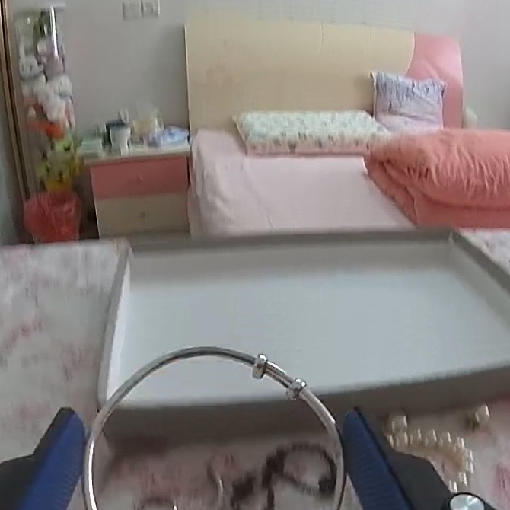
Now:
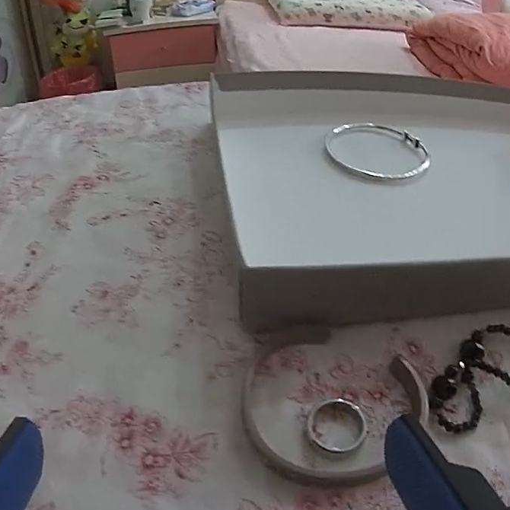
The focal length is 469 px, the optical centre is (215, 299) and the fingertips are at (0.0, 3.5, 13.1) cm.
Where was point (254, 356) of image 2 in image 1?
[113, 463]
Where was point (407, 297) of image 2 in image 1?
[233, 424]
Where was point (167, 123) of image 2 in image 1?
[94, 280]
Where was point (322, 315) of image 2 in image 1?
[164, 437]
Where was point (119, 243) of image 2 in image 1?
[39, 378]
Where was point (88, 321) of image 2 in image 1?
[10, 431]
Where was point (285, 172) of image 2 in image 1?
[174, 325]
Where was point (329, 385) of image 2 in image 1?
[160, 485]
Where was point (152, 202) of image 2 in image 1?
[68, 347]
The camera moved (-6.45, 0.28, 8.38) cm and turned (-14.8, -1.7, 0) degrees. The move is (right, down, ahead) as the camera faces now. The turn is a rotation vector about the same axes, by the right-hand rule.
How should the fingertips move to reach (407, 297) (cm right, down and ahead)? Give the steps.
In image 1: (233, 424)
Lens distortion: too large to triangulate
Estimated depth ≈ 17.4 cm
Right of the camera ≈ 7.6 cm
Down from the camera ≈ -0.1 cm
Offset = (right, down, depth) − fingertips = (7.6, -0.1, 17.4) − (0.0, 3.5, 13.1) = (7.6, -3.6, 4.3) cm
If I closed now, would that point be between the fingertips? no
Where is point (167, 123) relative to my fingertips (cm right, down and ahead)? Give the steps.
In image 1: (94, 280)
Lens distortion: small
Corrected for the turn = (94, 280) rotated by (14.8, 1.7, 0) degrees = (104, 155)
Parallax in x = 104 − 167 = -63 px
Pixels from centre = 104 − 215 = -111 px
Depth = (focal length × move right − pixels from centre × move ahead) / parallax = (469 × (-6.45) − (-111) × 8.38) / (-63) = (-3025.05 − (-930.18)) / (-63) = -2094.87 / (-63) = 33.3 cm
Right of the camera ≈ -3.6 cm
Down from the camera ≈ -13.2 cm
Offset = (right, down, depth) − fingertips = (-3.6, -13.2, 33.3) − (0.0, 3.5, 13.1) = (-3.6, -16.7, 20.2) cm
If I closed now, would that point be between the fingertips? no
